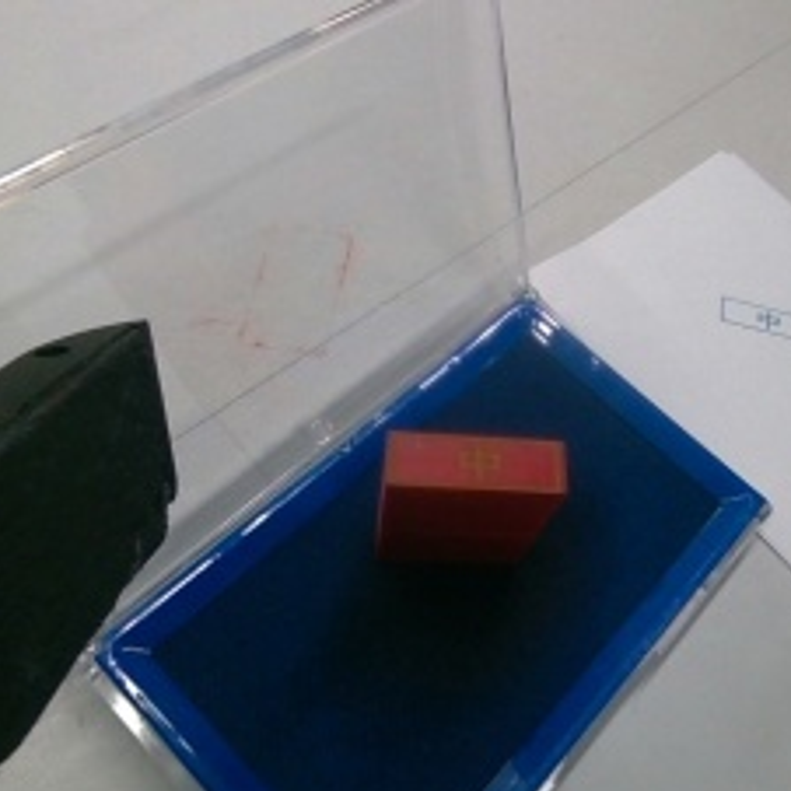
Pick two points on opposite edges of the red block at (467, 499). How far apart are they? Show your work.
True size ≈ 3.1 cm
Opposite edges: (383, 495), (558, 504)
Size in pixels = √((558 − 383)² + (504 − 495)²) = 175 px
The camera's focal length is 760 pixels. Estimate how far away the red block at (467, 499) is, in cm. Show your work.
Depth = focal length × true size ÷ size in pixels = 760 × 3.1 ÷ 175 = 13.5 cm
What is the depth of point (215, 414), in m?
0.19
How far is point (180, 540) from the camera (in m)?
0.17
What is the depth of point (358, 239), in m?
0.17
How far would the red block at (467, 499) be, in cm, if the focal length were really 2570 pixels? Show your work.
Depth = focal length × true size ÷ size in pixels = 2570 × 3.1 ÷ 175 = 45.5 cm
